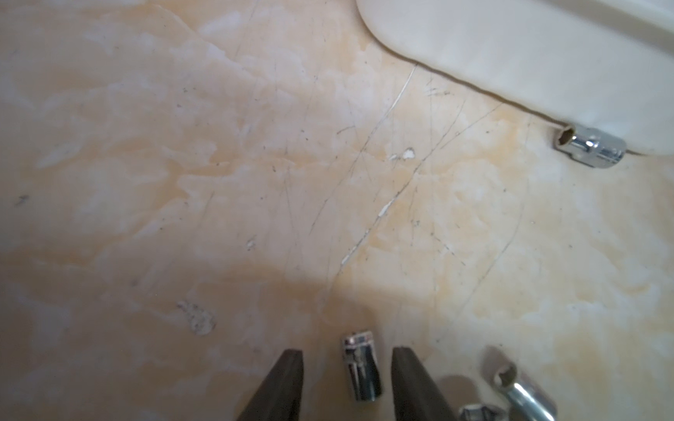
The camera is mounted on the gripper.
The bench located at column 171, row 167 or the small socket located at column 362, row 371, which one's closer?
the small socket
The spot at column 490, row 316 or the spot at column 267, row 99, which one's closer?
the spot at column 490, row 316
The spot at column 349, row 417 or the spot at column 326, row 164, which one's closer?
the spot at column 349, row 417
